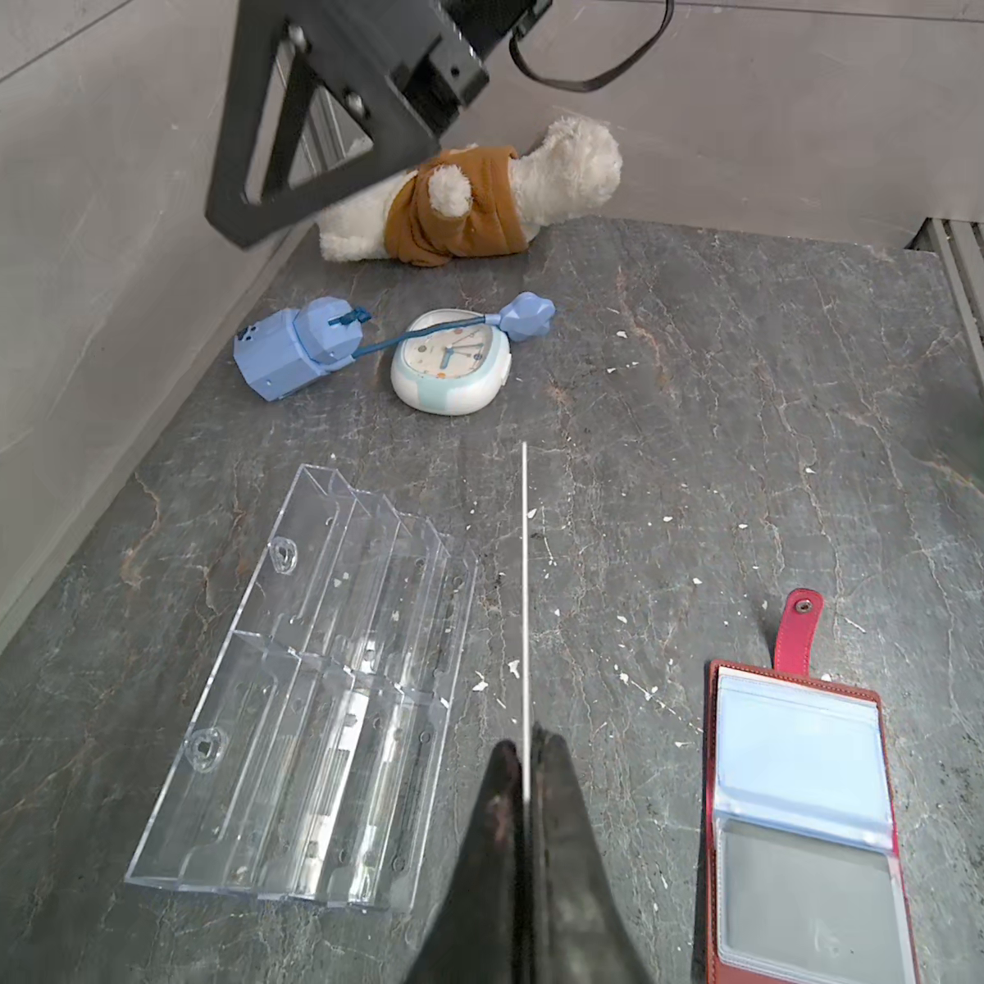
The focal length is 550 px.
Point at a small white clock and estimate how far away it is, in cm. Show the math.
Pixel: (453, 366)
Edges: (391, 383), (510, 361)
Size in pixels = √((510 − 391)² + (383 − 361)²) = 121 px
Physical size ≈ 10.3 cm
Depth = focal length × physical size ÷ size in pixels = 550 × 10.3 ÷ 121 = 46.8 cm
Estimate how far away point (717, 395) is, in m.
0.494
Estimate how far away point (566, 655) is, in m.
0.370
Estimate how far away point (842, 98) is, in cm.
55.9
